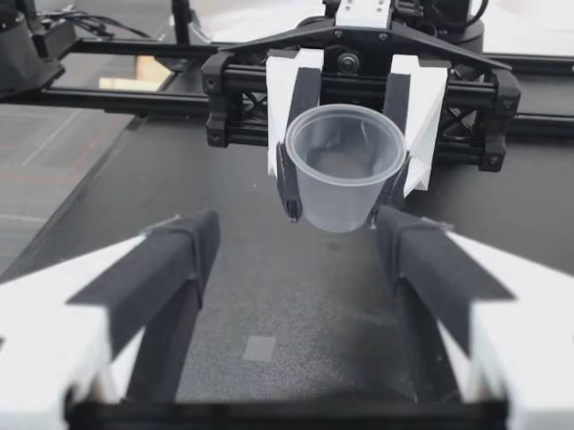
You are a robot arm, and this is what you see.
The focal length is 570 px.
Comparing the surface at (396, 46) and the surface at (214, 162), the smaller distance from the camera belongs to the surface at (396, 46).
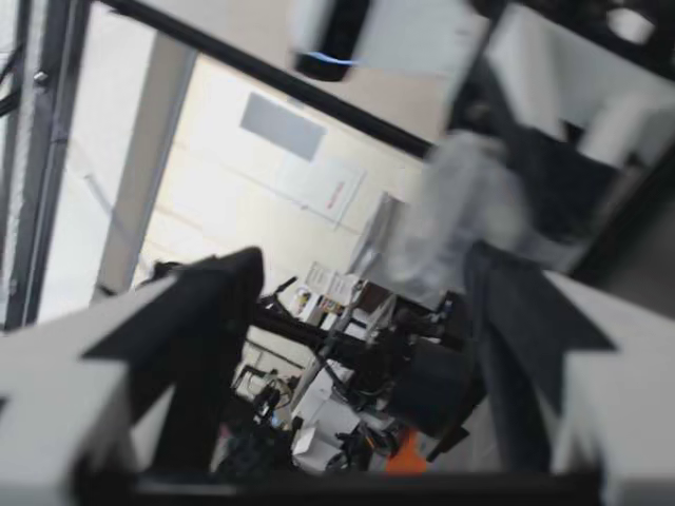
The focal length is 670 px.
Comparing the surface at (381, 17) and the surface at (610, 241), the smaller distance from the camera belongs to the surface at (381, 17).
